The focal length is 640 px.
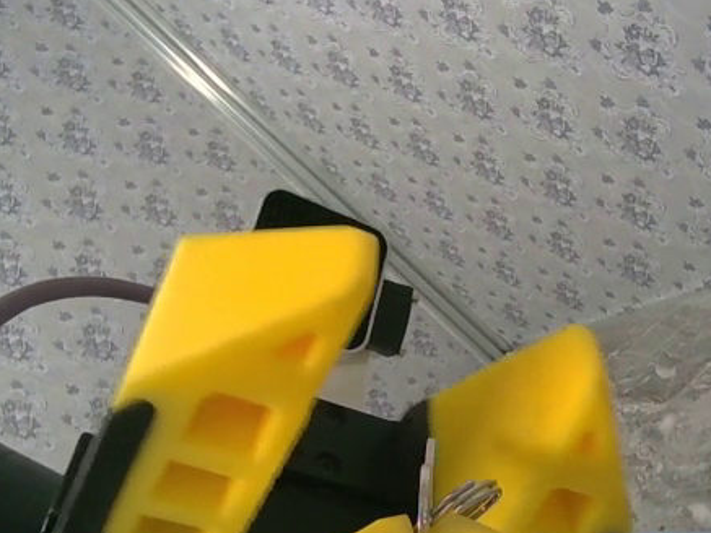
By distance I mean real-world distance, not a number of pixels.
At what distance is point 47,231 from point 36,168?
7.6cm

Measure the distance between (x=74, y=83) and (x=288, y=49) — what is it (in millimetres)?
271

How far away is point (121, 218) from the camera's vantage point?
797 millimetres

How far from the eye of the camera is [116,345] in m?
0.75

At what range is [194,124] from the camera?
0.86 meters

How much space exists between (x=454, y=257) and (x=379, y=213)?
12.3 centimetres

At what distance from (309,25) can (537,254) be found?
0.35 metres

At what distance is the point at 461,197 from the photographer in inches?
29.25

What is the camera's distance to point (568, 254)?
69.0 cm

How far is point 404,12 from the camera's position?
602 millimetres

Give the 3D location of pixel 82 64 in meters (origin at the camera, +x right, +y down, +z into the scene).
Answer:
(-0.329, -0.244, 0.821)

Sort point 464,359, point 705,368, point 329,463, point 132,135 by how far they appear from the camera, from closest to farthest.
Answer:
point 329,463 → point 705,368 → point 132,135 → point 464,359

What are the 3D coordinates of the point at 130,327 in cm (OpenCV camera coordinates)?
(-26.0, 7.3, 76.5)

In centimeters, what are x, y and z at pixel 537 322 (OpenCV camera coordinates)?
(24.3, 7.5, 82.5)

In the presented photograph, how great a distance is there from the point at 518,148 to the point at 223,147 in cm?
41.1

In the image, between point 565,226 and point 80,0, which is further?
point 80,0

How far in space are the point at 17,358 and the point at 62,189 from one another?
0.20 meters

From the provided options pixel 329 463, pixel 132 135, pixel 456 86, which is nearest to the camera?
pixel 329 463

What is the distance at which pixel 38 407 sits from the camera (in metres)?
0.71

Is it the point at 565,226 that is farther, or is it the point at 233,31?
the point at 233,31

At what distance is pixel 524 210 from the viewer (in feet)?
2.25

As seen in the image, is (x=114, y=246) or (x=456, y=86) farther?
(x=114, y=246)

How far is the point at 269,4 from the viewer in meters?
0.72
